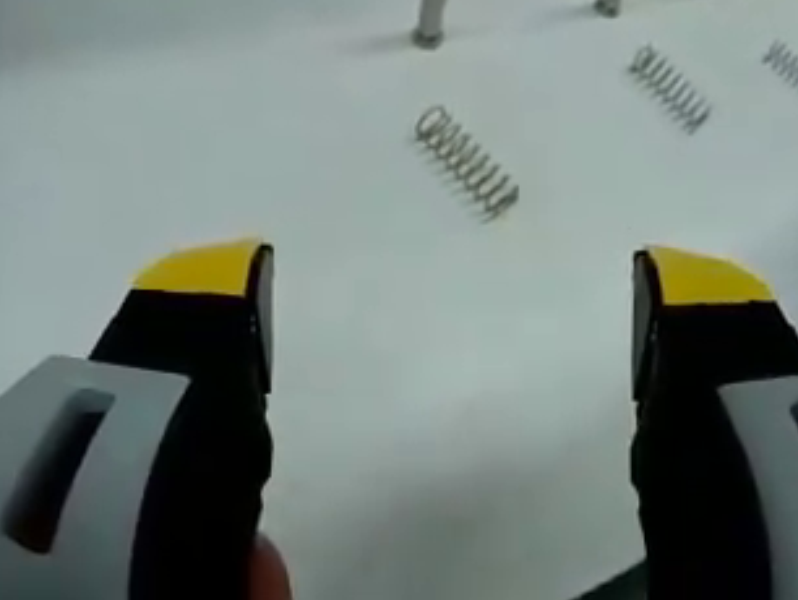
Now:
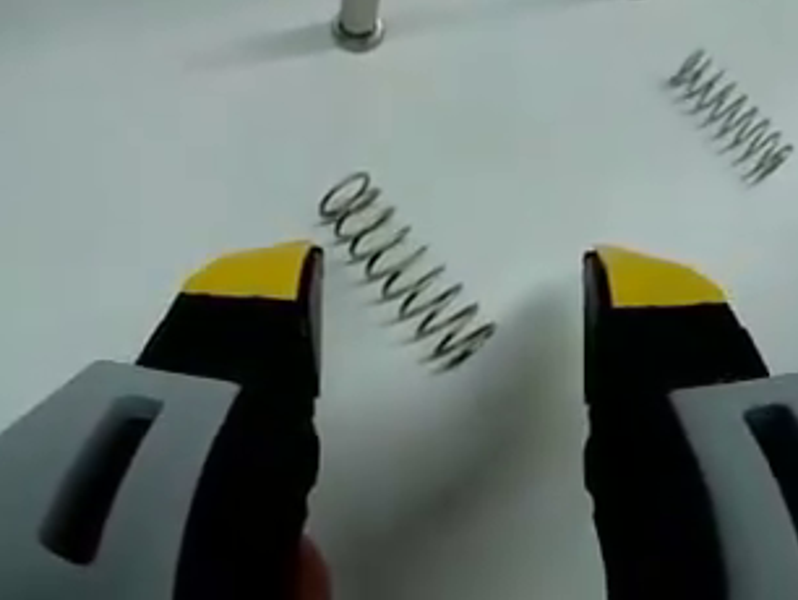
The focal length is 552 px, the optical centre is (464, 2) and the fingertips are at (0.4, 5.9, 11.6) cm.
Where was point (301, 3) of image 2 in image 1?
[377, 20]
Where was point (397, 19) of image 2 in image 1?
[451, 30]
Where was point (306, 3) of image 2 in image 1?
[382, 20]
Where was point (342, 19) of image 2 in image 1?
[420, 28]
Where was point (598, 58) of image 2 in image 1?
[582, 55]
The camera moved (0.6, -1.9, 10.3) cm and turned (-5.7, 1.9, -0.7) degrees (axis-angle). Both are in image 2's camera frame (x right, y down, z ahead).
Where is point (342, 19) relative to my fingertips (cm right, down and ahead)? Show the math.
Match in image 1: (420, 28)
Lens distortion: small
Corrected for the turn = (420, 28) rotated by (5.7, -1.9, 0.7) degrees = (402, -28)
Disparity in x = 402 − 342 = 60 px
Pixels from centre = 402 − 464 = -62 px
Depth = (focal length × move right − pixels from centre × move ahead) / disparity = (552 × 0.6 − (-62) × 10.3) / 60 = (331.2 − (-638.6)) / 60 = 969.8 / 60 = 16.2 cm
Right of the camera = (x − centre x) × depth / focal length = (342 − 464) × 16.2 / 552 = -3.6 cm
Down from the camera = (y − centre y) × depth / focal length = (19 − 2) × 16.2 / 552 = 0.5 cm
From the fingertips = (right, down, depth) − fingertips = (-3.6, 0.5, 16.2) − (0.4, 5.9, 11.6) = (-4.0, -5.4, 4.6) cm
Would the fingertips close on that exact spot? no
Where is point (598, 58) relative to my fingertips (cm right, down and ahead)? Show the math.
Match in image 1: (582, 55)
Lens distortion: small
Corrected for the turn = (582, 55) rotated by (5.7, -1.9, 0.7) degrees = (562, 1)
Disparity in y = 1 − 58 = -57 px
Pixels from centre = 1 − 2 = -1 px
Depth = (focal length × move down − pixels from centre × move ahead) / disparity = (552 × (-1.9) − (-1) × 10.3) / (-57) = (-1048.8 − (-10.3)) / (-57) = -1038.5 / (-57) = 18.2 cm
Right of the camera = (x − centre x) × depth / focal length = (598 − 464) × 18.2 / 552 = 4.4 cm
Down from the camera = (y − centre y) × depth / focal length = (58 − 2) × 18.2 / 552 = 1.8 cm
From the fingertips = (right, down, depth) − fingertips = (4.4, 1.8, 18.2) − (0.4, 5.9, 11.6) = (4.0, -4.1, 6.6) cm
Would the fingertips close on that exact spot? no
